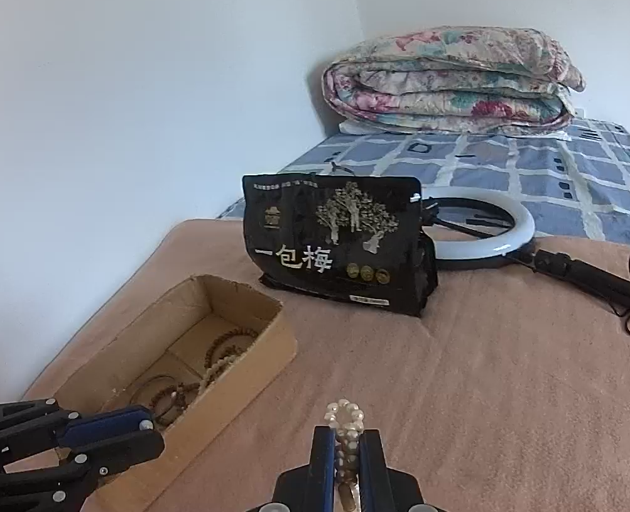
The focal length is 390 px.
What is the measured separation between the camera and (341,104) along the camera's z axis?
111.5cm

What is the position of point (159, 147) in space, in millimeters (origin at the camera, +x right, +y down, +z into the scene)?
(-303, -224, 704)

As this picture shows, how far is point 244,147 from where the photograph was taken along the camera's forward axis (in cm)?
92.1

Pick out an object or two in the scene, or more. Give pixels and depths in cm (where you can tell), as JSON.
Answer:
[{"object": "ring light", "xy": [502, 240]}, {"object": "box", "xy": [267, 346], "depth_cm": 35.1}, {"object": "white pearl necklace", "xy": [346, 418]}]

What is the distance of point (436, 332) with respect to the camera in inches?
15.05

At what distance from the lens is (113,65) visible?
578 millimetres

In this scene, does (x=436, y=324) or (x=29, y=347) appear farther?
(x=29, y=347)

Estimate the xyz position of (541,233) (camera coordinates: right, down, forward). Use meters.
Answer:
(0.339, -0.049, 0.518)

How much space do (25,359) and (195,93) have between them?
611 mm

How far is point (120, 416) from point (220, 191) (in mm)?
727

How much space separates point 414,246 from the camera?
0.373 m

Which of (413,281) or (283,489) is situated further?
(413,281)

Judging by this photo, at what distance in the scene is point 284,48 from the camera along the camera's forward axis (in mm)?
1005

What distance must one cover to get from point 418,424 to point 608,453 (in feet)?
0.561

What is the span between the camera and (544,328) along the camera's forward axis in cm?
35.0

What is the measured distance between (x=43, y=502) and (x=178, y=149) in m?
0.729

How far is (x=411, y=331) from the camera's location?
0.392 metres

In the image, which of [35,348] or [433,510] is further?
[35,348]
